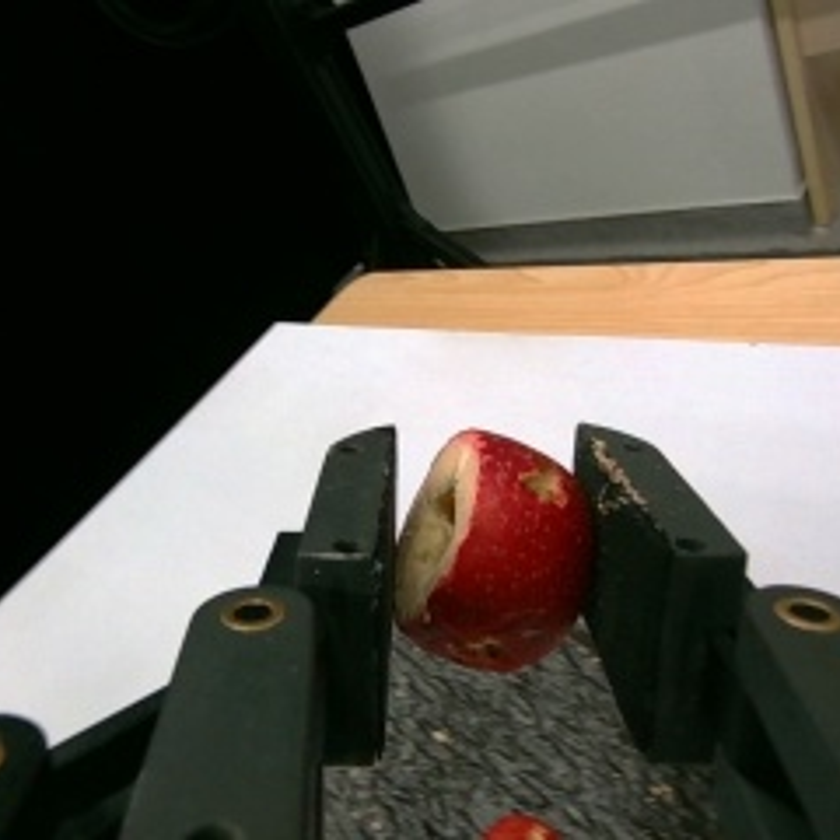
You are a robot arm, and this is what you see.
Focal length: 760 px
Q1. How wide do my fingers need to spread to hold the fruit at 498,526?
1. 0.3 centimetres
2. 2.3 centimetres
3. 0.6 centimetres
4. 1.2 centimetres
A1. 2

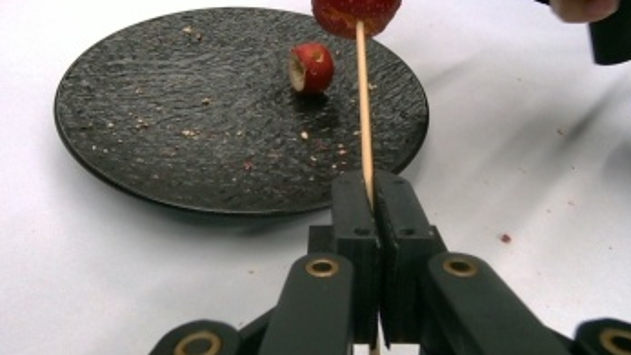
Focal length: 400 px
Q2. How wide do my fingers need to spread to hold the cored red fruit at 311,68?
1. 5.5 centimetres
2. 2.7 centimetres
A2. 2

